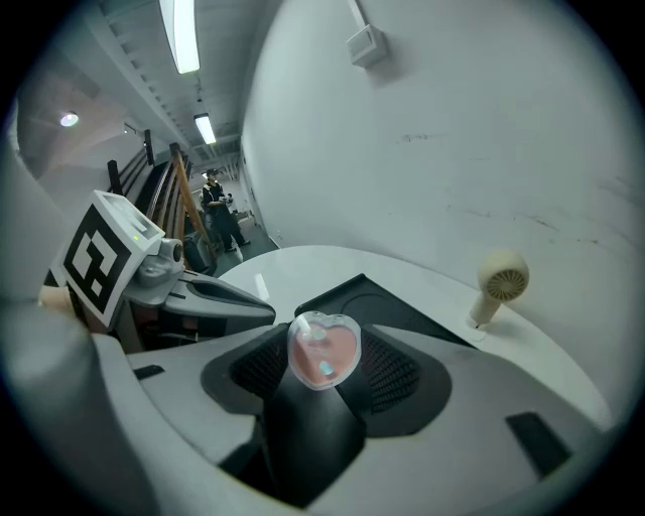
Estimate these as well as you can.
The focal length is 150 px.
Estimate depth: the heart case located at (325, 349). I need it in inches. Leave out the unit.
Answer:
4.2
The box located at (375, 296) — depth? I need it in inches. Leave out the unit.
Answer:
9.0
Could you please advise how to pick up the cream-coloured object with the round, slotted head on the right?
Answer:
Grip it gently around its narrower lower part and keep clear of the slotted head.
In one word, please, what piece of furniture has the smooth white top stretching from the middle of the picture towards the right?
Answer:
Table
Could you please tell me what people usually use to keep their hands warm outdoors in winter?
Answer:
Gloves or mittens
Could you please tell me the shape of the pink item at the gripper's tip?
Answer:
The pink item is heart-shaped.
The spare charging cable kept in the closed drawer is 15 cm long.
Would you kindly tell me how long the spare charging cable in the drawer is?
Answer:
The spare charging cable is 15 cm long.
